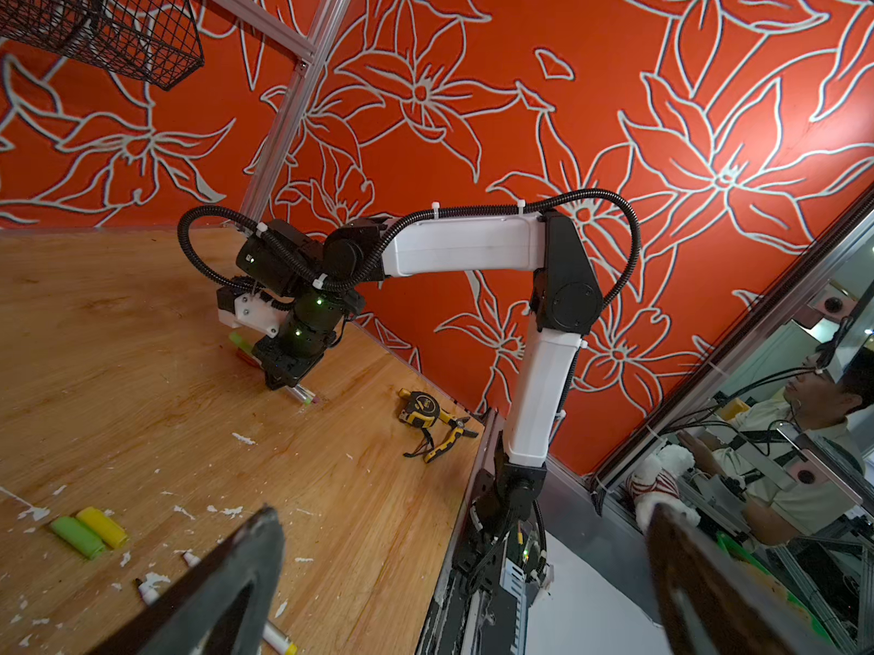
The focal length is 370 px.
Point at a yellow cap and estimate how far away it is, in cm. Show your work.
Position in the image: (106, 528)
Endpoints: (83, 509), (123, 543)
Apparent size = √((123 - 83)² + (543 - 509)²) = 52 px
Actual size ≈ 4.4 cm
Depth = focal length · actual size / apparent size = 370 · 4.4 / 52 = 31.3 cm
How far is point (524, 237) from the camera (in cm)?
39.5
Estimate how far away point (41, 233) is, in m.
0.526
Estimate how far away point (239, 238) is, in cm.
81.3
